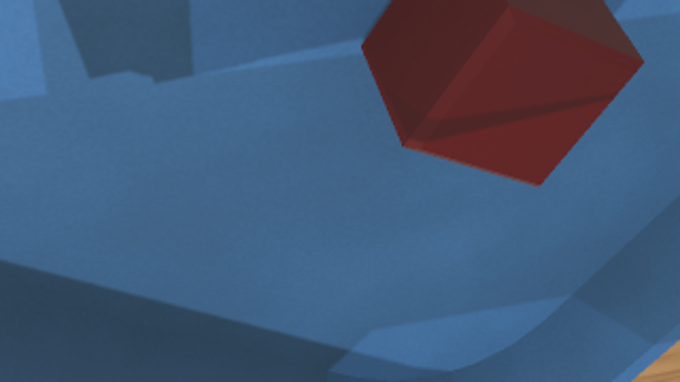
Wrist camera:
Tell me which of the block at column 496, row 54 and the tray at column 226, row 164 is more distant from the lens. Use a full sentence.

Of the two, the block at column 496, row 54 and the tray at column 226, row 164, the farther is the tray.

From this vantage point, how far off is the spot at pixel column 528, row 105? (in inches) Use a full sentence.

The range from the camera to the spot at pixel column 528, row 105 is 6.4 inches.

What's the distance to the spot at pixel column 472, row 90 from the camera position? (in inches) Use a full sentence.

The spot at pixel column 472, row 90 sits 6.2 inches from the camera.

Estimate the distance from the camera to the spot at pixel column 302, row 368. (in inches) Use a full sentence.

The distance from the camera to the spot at pixel column 302, row 368 is 9.3 inches.

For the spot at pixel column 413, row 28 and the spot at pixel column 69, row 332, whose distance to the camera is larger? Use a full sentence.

Of the spot at pixel column 413, row 28 and the spot at pixel column 69, row 332, the more distant from the viewpoint is the spot at pixel column 69, row 332.

